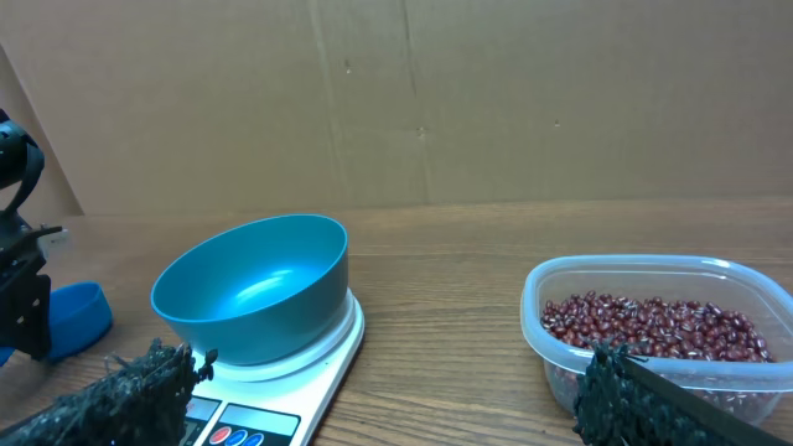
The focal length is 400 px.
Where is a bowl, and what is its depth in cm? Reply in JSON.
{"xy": [249, 292], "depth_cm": 41.0}
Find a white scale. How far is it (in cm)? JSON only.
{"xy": [260, 406], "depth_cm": 30.4}
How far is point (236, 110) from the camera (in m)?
0.687
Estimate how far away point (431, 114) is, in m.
0.599
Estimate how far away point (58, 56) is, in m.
0.741
